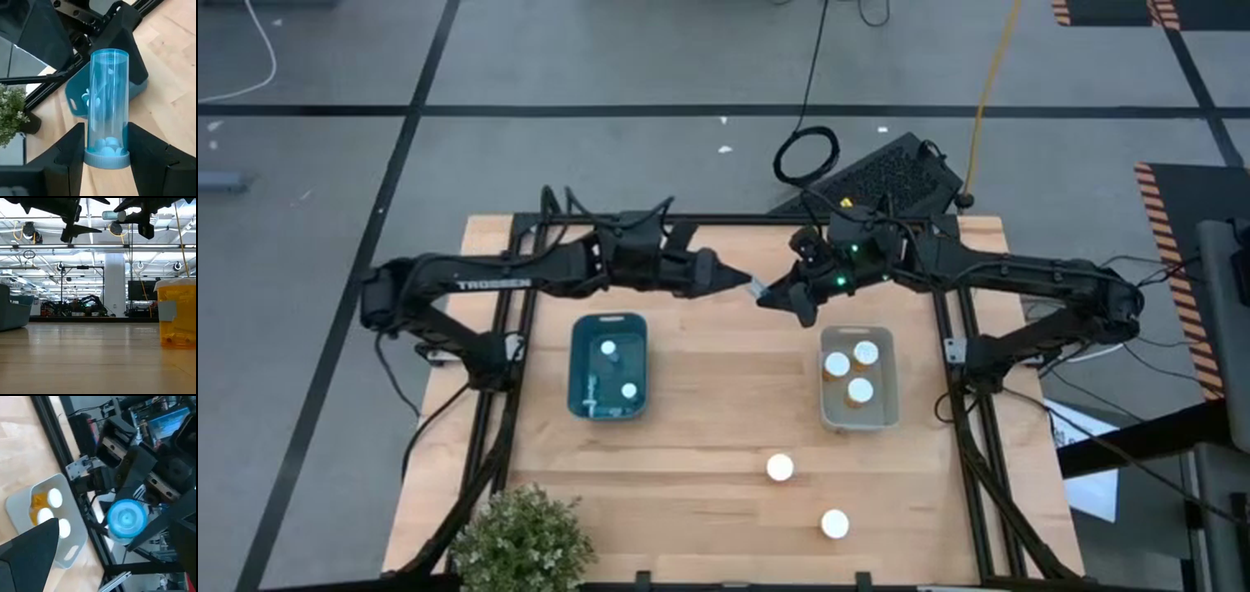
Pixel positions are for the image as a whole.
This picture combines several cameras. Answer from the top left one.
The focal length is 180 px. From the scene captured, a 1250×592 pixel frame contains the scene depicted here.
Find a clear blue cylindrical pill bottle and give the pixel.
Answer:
(106, 106)

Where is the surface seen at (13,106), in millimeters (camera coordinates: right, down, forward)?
(-248, 25, 497)

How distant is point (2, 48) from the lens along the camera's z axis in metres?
3.99

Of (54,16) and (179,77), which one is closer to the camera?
(54,16)

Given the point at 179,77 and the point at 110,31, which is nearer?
the point at 110,31

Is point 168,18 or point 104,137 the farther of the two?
point 168,18

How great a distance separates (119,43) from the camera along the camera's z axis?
0.16 meters

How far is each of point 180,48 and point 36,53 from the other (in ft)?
1.35

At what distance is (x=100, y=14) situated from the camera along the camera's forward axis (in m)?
0.18

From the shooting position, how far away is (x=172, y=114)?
0.37 metres

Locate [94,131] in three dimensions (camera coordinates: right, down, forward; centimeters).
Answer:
(-0.2, 1.7, 9.2)

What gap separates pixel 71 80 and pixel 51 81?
16.7cm

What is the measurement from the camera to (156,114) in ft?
1.27

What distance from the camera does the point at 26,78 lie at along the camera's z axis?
59.7 centimetres

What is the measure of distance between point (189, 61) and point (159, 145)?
0.39m

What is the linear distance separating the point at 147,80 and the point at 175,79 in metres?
0.06

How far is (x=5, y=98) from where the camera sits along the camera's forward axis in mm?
485

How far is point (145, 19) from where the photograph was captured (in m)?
0.56
